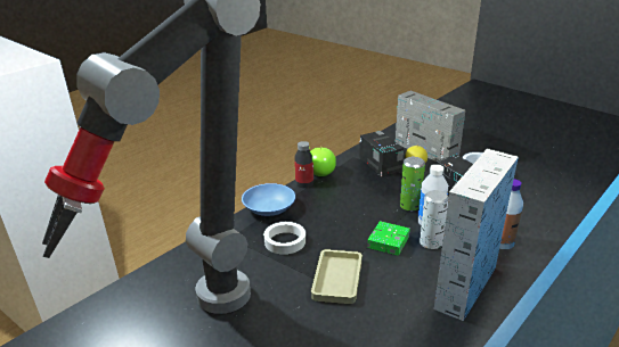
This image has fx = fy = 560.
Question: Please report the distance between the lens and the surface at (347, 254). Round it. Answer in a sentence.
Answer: That's 1.2 meters.

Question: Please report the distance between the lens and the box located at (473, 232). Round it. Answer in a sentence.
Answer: That's 1.0 meters.

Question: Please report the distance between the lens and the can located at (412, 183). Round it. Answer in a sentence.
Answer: That's 1.4 meters.

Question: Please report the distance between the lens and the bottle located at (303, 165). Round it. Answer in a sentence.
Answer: That's 1.5 meters.

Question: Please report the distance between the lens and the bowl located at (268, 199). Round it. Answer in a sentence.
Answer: That's 1.5 meters.

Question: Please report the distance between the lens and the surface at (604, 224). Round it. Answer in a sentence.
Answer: That's 0.9 meters.

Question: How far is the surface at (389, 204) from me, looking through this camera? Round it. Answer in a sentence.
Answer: It's 1.4 meters away.

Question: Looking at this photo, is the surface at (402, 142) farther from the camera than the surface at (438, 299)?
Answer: Yes.

